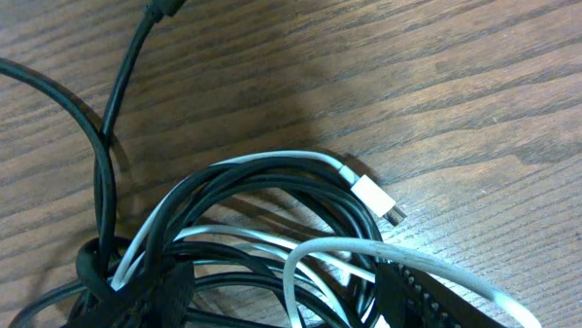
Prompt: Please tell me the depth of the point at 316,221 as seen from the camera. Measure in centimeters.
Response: 13.7cm

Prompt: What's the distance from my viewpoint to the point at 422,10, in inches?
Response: 5.1in

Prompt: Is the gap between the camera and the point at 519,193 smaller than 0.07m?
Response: no

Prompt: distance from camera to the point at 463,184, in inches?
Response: 5.5in

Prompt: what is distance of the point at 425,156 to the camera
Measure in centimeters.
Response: 13.7cm

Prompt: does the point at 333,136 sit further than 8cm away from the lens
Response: yes

